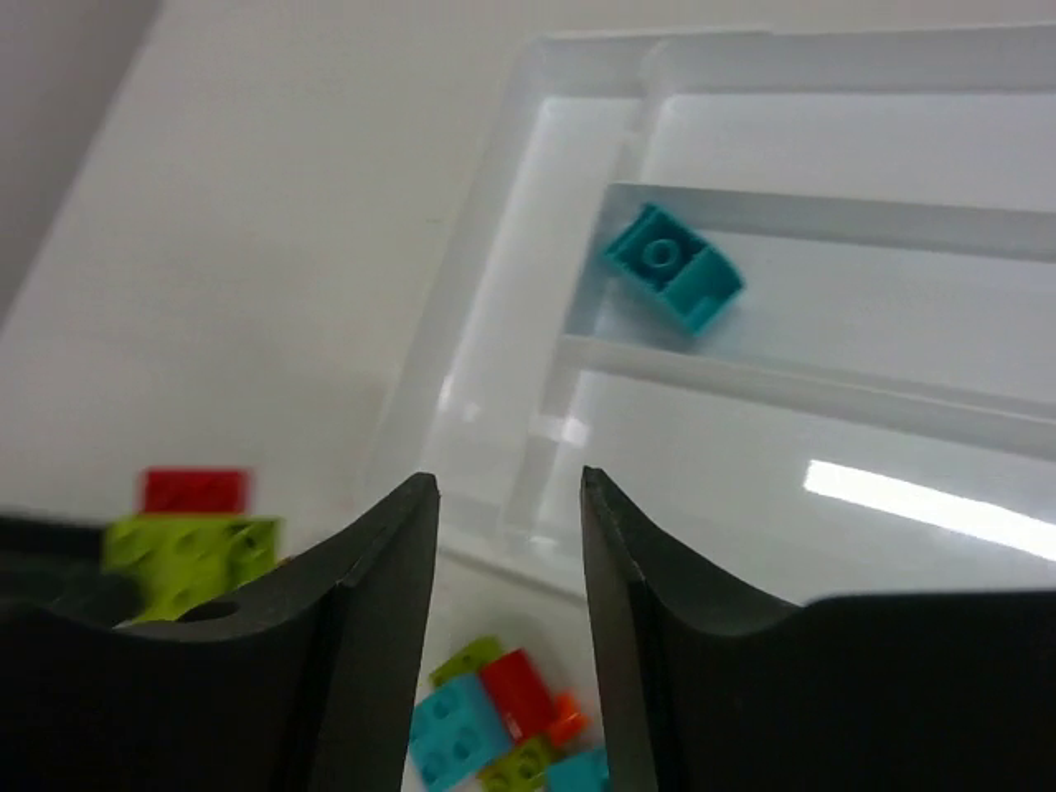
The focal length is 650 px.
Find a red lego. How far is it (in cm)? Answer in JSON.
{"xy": [174, 490], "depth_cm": 20.3}
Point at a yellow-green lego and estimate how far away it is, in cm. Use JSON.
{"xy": [474, 655], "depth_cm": 28.5}
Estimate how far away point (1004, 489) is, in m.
0.24
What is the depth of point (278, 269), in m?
0.44
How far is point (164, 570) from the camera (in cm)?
18.2
